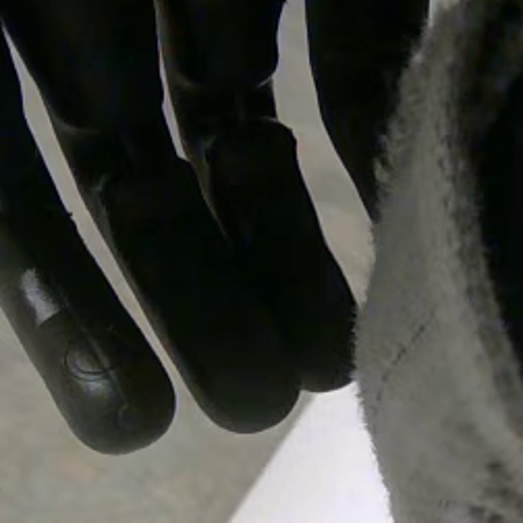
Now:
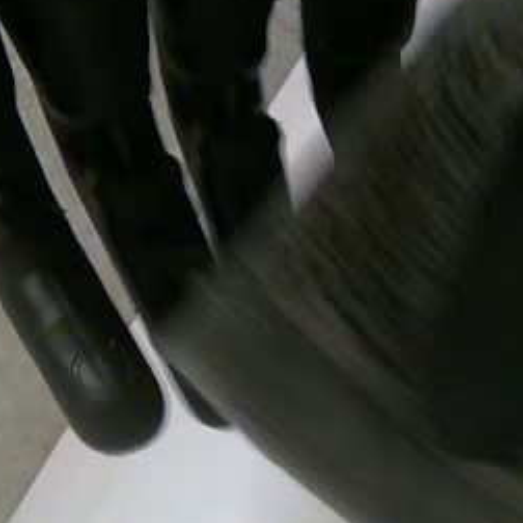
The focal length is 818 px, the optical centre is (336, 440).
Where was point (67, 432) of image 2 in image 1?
out of view
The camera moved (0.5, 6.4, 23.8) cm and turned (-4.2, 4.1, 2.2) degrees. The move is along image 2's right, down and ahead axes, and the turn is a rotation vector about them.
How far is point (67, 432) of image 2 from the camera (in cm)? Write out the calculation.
Same point in image 1: out of view, so can't triangulate
Depth ≈ 53.9 cm
